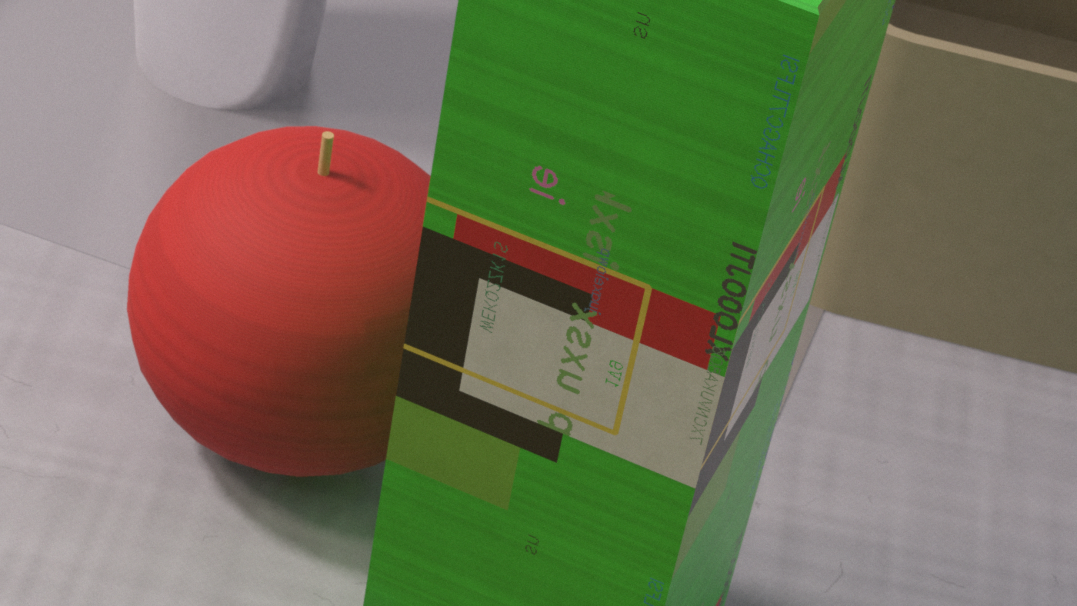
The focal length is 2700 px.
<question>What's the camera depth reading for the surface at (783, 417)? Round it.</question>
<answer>66cm</answer>
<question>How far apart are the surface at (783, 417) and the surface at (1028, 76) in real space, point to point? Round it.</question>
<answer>10cm</answer>
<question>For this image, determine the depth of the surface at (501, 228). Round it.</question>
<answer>48cm</answer>
